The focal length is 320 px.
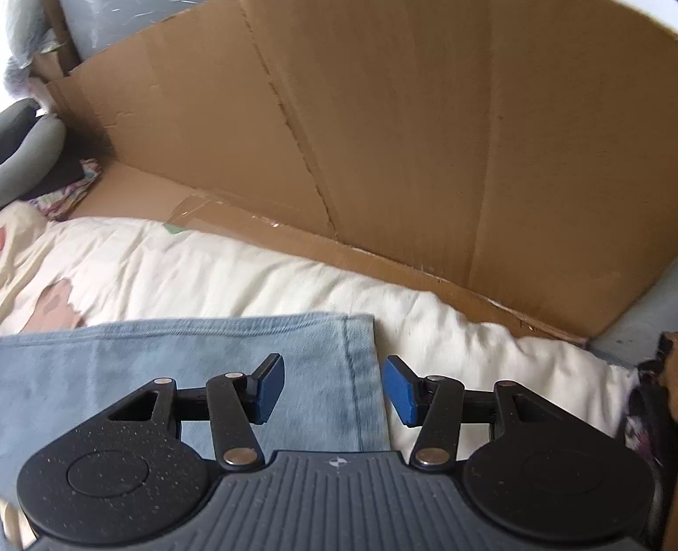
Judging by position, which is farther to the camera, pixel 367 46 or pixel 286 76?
pixel 286 76

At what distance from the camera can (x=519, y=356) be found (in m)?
0.191

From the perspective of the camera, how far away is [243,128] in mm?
250

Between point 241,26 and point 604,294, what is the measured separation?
30.0 cm

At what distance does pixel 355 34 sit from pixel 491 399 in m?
0.155

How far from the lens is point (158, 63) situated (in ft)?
0.816

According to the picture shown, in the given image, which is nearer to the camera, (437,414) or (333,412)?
(437,414)

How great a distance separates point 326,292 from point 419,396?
0.157 m

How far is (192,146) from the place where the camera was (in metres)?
0.328

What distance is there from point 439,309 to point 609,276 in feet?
0.388

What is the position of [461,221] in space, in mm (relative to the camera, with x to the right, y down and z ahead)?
(76, -34, 193)

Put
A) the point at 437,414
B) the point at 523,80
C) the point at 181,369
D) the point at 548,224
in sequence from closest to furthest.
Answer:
the point at 437,414
the point at 523,80
the point at 548,224
the point at 181,369

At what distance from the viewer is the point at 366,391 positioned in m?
0.198

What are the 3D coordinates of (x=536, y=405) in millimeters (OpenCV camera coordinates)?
(54, 35, 73)

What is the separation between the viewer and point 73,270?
12.08 inches

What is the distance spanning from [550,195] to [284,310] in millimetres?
193

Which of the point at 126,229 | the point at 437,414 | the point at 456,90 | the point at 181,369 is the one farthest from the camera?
the point at 126,229

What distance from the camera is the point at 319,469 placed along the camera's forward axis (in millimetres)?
54

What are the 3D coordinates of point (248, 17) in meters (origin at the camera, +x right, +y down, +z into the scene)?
(-0.059, -0.170, 0.159)

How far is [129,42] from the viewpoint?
0.245 meters

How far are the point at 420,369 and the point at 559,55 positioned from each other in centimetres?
18.6

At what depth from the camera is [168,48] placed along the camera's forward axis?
0.740 feet

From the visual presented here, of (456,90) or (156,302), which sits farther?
(156,302)
